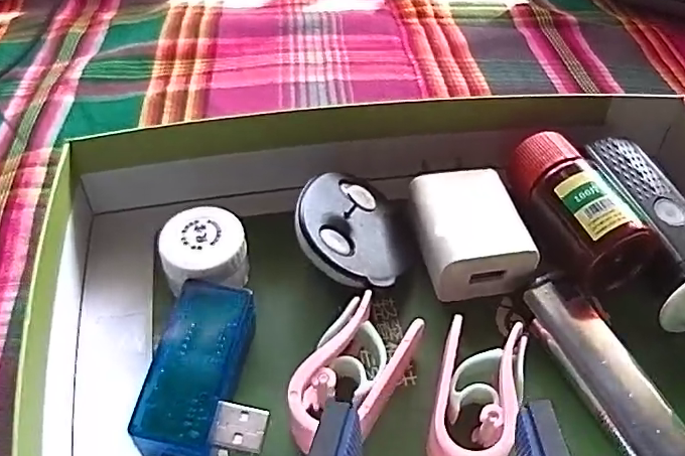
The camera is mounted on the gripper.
Which thirds line would the white charger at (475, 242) have to cross the centre of the frame to reach: right or left?
(A) right
(B) left
B

Facing the camera, which way do I nudge the white charger so it gets nearer the brown bottle at (582, 223), my right or left?
(A) left
(B) right
A

In standard pixel coordinates, does the white cap at (201, 242) have a larger x-coordinate than the brown bottle at (582, 223)?
(A) yes
(B) no
B

Which side edge of the frame is the white cap at (201, 242) farthest from: right or left?
(A) right
(B) left
A

